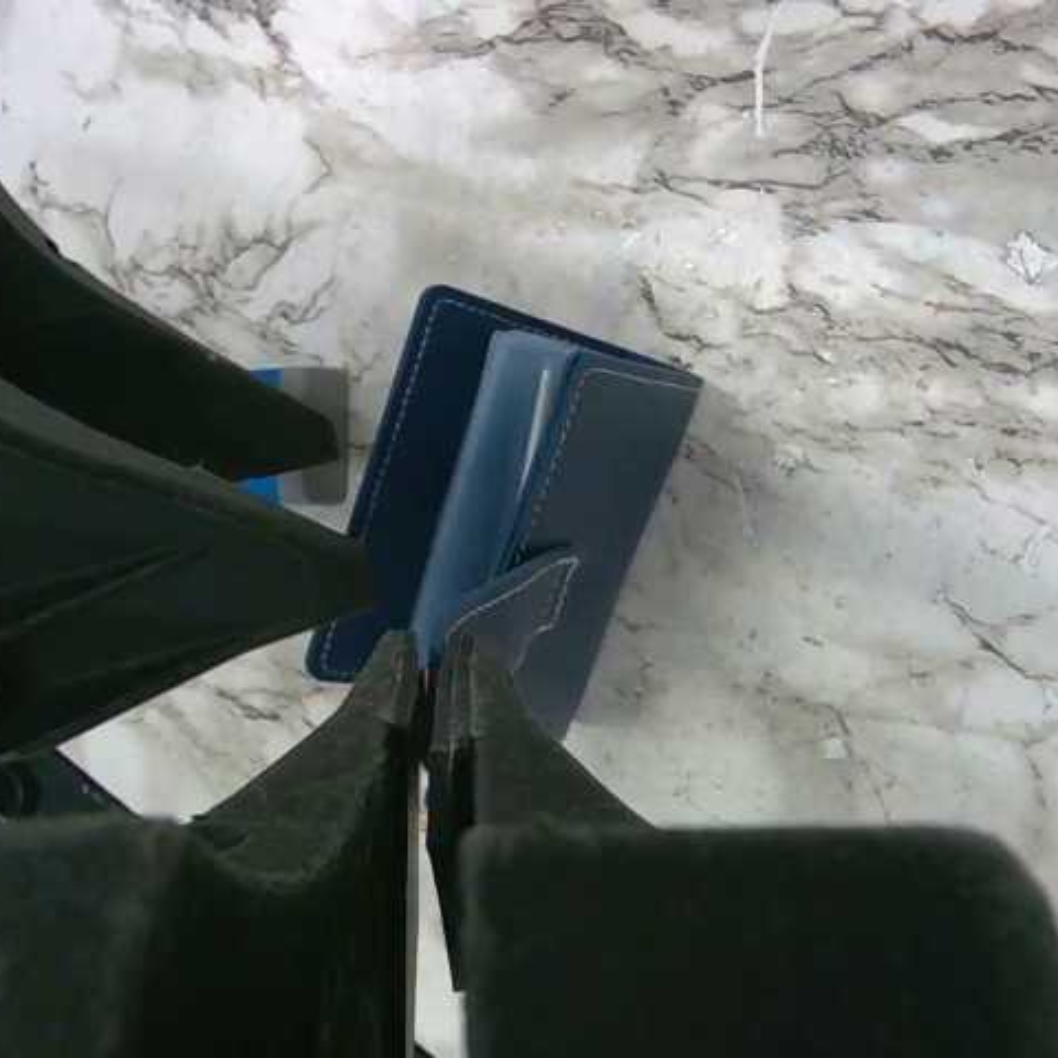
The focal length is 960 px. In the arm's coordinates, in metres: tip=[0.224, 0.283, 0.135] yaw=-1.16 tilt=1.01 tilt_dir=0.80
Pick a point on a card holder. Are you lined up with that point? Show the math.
Card holder: at (534, 419)
Where the gripper would land if it went straight down: (692, 611)
Gap right in the image ≈ -0.009 m
Gap up in the image ≈ 0.043 m
Image right, in the arm's axes = (cos(yaw), sin(yaw)) = (cos(-1.16), sin(-1.16)) = (0.399, -0.917)
Image up, in the arm's axes = (-sin(yaw), cos(yaw)) = (0.917, 0.399)
Move = gap right * image right + gap up * image up = -0.009 * (0.399, -0.917) + 0.043 * (0.917, 0.399) = (0.036, 0.025) m
New position = tip + move = (0.224, 0.283) + (0.036, 0.025) = (0.260, 0.308) m
Distance to move = sqrt(0.036^2 + 0.025^2) = 0.044 m
Lined up (within 0.02 m)? 0.044 >= 0.02, so no
